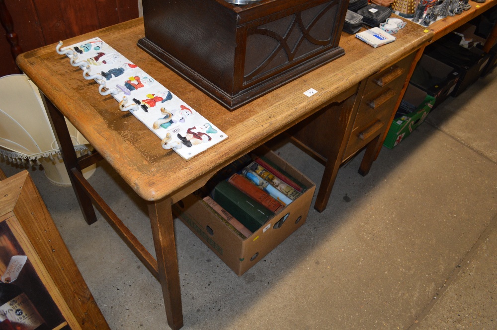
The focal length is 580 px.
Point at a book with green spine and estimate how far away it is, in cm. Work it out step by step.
Pixel: (241, 206)
Endpoints: (214, 187), (265, 223)
Size in the image = sqrt((265 - 214)^2 + (223 - 187)^2) = 62 px
Physical size: about 22.2 cm
Depth = focal length * physical size / size in the image = 580 * 22.2 / 62 = 207.7 cm
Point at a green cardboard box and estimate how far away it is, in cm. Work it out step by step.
Pixel: (410, 118)
Endpoints: (388, 147), (425, 92)
Size in the image = sqrt((425 - 388)^2 + (147 - 92)^2) = 66 px
Physical size: about 30.5 cm
Depth = focal length * physical size / size in the image = 580 * 30.5 / 66 = 268.0 cm
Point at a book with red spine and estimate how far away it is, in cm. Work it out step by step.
Pixel: (255, 192)
Endpoints: (230, 176), (280, 209)
Size in the image = sqrt((280 - 230)^2 + (209 - 176)^2) = 60 px
Physical size: about 21.7 cm
Depth = focal length * physical size / size in the image = 580 * 21.7 / 60 = 209.8 cm
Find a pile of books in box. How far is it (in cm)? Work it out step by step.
Pixel: (251, 192)
Endpoints: (205, 201), (301, 182)
Size in the image = sqrt((301 - 205)^2 + (201 - 182)^2) = 98 px
Physical size: about 36.0 cm
Depth = focal length * physical size / size in the image = 580 * 36.0 / 98 = 213.1 cm
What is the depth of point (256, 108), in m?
1.635
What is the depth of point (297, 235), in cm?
223.1
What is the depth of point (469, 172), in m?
2.564
